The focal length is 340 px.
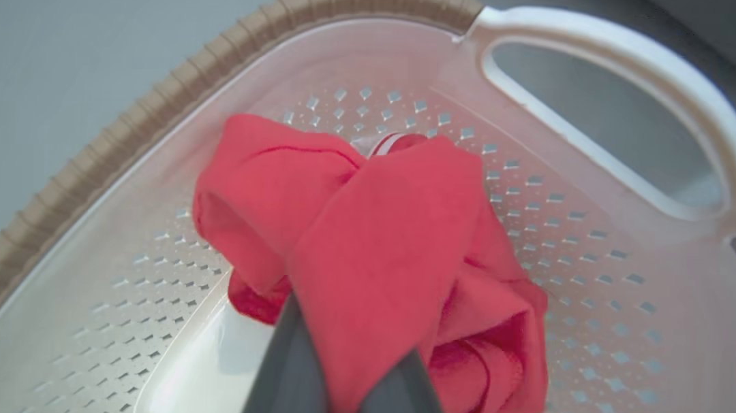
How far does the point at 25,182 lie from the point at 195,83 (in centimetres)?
25.1

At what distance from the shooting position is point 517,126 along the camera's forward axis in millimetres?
136

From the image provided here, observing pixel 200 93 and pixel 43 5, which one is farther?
pixel 43 5

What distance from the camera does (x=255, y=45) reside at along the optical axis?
11.7 centimetres

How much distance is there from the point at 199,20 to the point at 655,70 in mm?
316

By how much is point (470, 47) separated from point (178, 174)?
12.3 cm

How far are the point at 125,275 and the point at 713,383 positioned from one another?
23.8cm

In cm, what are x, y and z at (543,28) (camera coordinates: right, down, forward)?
(5.4, -5.5, 10.4)

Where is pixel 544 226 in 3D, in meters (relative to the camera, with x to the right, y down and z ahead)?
(0.087, 0.010, 0.169)

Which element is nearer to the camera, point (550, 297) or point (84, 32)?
point (550, 297)

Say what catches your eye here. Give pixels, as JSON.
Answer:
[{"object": "red clothing", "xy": [390, 241]}]

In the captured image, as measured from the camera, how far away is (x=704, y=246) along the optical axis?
0.389 ft

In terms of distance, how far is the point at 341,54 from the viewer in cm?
13.3

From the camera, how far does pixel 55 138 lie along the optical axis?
0.816 ft

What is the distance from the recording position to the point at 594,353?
0.165 metres

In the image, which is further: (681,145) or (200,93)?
(681,145)

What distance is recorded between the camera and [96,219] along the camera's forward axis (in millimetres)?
113

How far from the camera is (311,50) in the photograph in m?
0.129
